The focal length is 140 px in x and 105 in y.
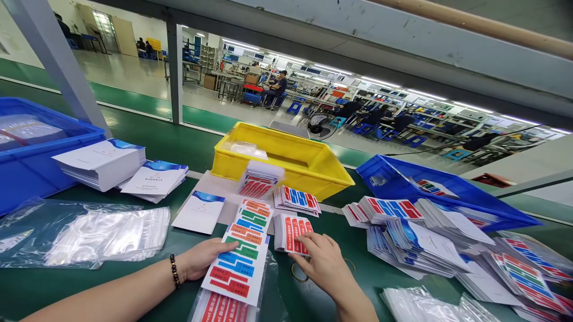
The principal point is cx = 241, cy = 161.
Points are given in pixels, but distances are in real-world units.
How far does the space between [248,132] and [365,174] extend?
2.418 ft

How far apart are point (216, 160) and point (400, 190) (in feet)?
2.657

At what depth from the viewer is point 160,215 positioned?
35.8 cm

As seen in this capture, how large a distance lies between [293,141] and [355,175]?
531 millimetres

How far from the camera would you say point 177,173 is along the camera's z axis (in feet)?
1.348

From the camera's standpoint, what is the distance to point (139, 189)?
0.343m

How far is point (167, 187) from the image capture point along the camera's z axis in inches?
14.37

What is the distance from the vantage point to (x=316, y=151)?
0.725 meters

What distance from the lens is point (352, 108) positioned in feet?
14.454

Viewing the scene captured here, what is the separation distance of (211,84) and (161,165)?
558.1 centimetres

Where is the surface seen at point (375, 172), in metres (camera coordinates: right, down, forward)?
(0.717, 0.079, 0.760)

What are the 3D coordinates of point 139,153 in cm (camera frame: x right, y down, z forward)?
(-28.2, -2.9, 38.8)

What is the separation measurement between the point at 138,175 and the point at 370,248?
2.408ft

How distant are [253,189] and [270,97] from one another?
5.355 m

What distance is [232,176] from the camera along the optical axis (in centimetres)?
54.0

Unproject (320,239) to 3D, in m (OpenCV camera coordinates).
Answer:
(0.169, 0.223, 0.306)

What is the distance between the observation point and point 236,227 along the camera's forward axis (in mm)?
318

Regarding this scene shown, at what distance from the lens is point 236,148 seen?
2.317ft
